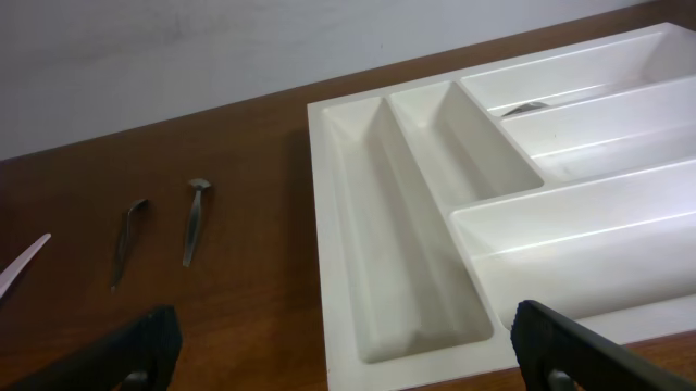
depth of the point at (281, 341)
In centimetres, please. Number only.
25.4
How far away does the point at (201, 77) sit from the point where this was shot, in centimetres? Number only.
58.4
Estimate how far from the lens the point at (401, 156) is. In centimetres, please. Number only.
38.1
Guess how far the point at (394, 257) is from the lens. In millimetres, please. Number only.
303
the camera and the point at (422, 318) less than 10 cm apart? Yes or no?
No.
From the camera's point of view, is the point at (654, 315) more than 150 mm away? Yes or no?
Yes.
